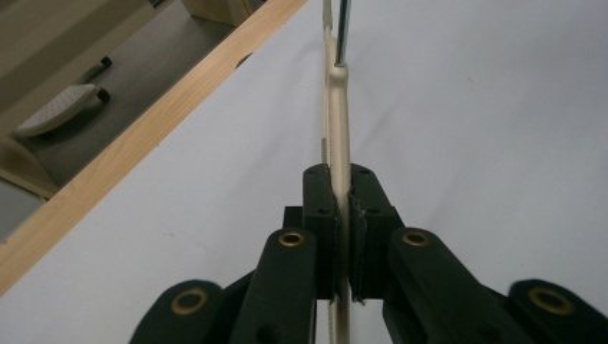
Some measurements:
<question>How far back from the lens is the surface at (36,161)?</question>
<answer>Maybe 57.3in.</answer>
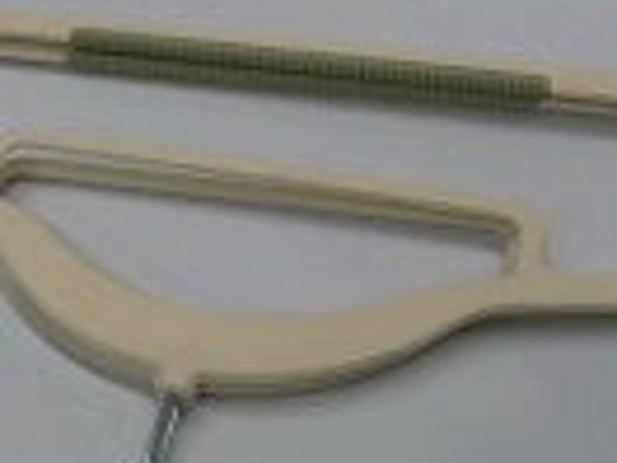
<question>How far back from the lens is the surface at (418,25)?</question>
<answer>Maybe 13.5in.</answer>
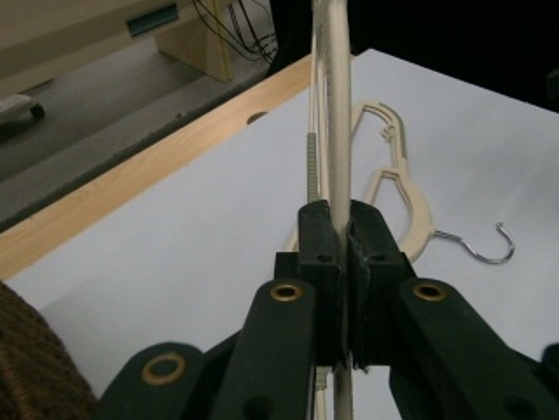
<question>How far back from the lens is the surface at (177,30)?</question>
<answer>Maybe 72.4in.</answer>
